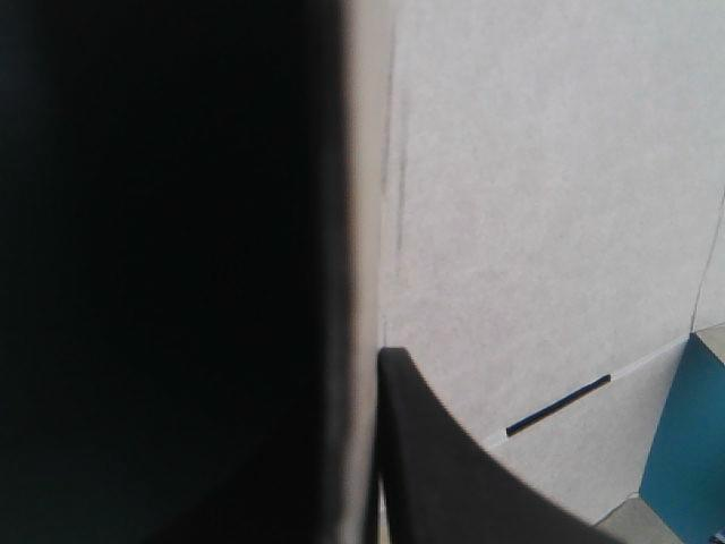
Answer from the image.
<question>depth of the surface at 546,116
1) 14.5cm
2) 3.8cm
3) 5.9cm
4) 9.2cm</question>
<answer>1) 14.5cm</answer>
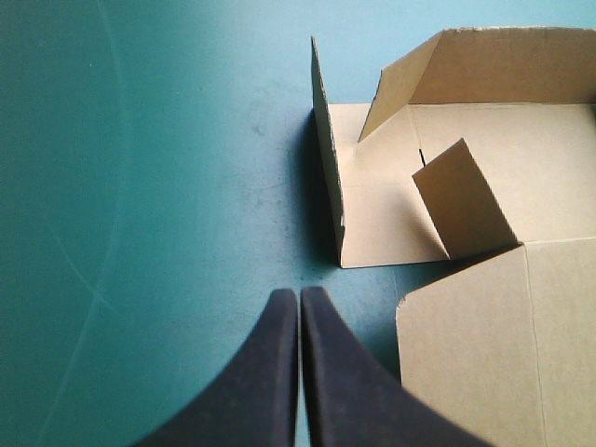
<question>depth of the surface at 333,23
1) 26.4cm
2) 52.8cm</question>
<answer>2) 52.8cm</answer>
